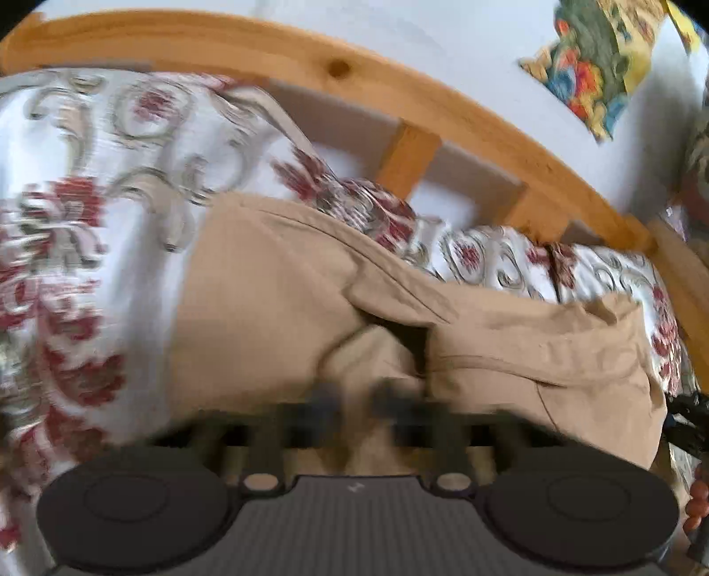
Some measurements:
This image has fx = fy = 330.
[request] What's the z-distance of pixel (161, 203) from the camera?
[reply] 174 millimetres
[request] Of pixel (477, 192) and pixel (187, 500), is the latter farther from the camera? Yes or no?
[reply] no
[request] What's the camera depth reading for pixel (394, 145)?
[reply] 315 millimetres
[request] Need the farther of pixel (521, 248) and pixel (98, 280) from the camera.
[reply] pixel (521, 248)
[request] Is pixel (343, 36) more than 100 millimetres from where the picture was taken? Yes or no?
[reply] yes
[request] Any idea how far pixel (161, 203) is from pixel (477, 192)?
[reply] 359 millimetres
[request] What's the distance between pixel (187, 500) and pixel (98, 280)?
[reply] 148 millimetres
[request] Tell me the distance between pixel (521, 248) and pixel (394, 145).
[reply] 215 millimetres
